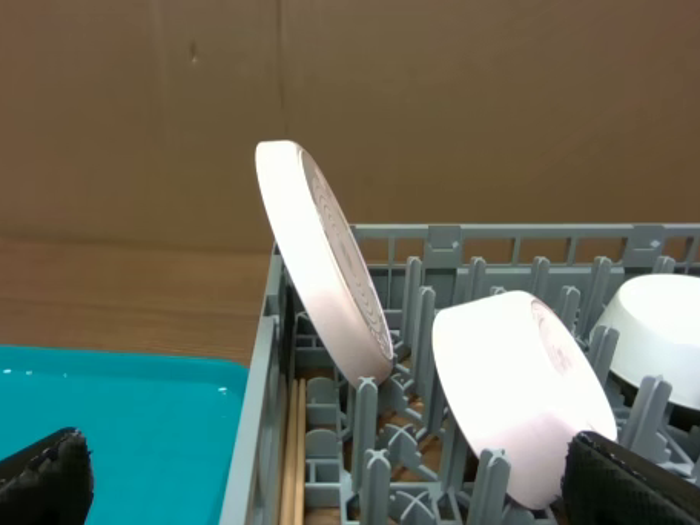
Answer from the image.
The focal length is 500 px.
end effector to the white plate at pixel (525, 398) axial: 114mm.
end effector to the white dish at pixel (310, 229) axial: 176mm.
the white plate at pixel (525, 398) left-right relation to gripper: Right.
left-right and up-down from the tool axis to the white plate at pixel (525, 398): 92mm right, 76mm down.
